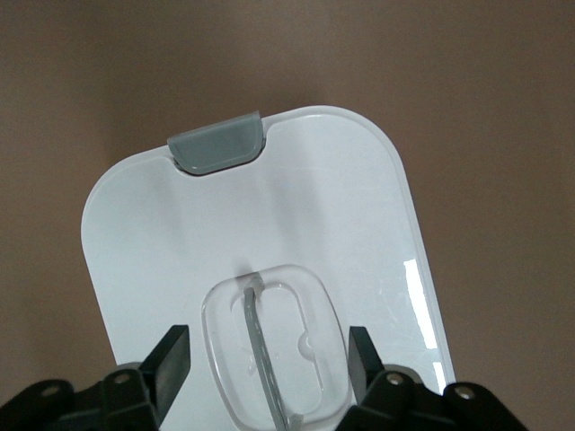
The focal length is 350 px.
Operator: Where does the grey clip near (218,141) sit laterally compared with the fingertips?
Options: 1.5 inches to the right | 1.5 inches to the left
Robot: 1.5 inches to the left
Operator: how far ahead of the gripper tips is the grey clip near (218,141) along its axis
Options: 12.0 inches | 5.9 inches | 2.9 inches
Robot: 2.9 inches
Operator: Teleop check: in the wrist view, should I jog up or down to line up with the grey clip near (218,141), and how far?
Options: 4.2 inches up | 4.2 inches down
Robot: 4.2 inches up
